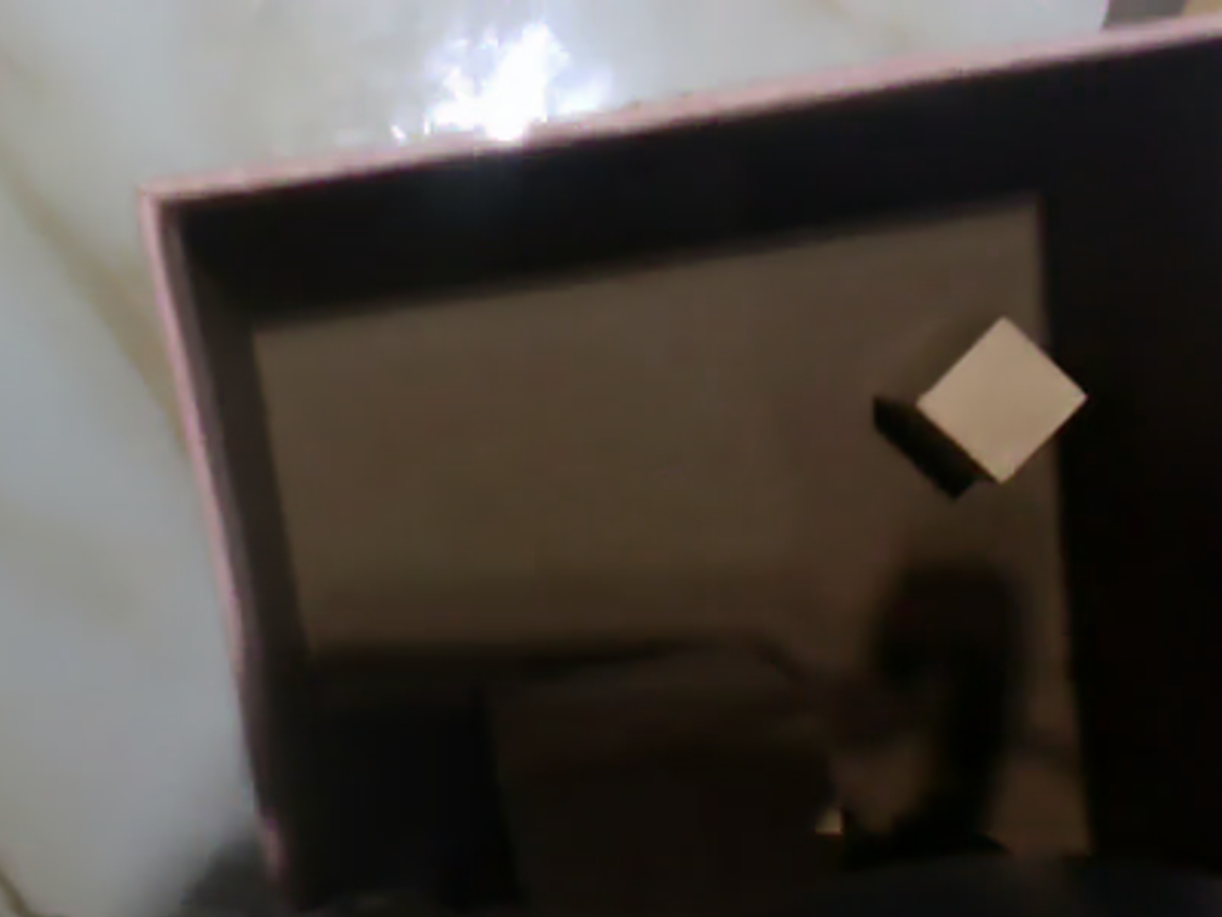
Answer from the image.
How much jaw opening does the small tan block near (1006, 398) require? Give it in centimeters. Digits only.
2.0
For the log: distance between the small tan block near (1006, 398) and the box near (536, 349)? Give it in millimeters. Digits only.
79
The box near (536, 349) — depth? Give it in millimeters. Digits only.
249
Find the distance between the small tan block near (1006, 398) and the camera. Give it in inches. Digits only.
8.9
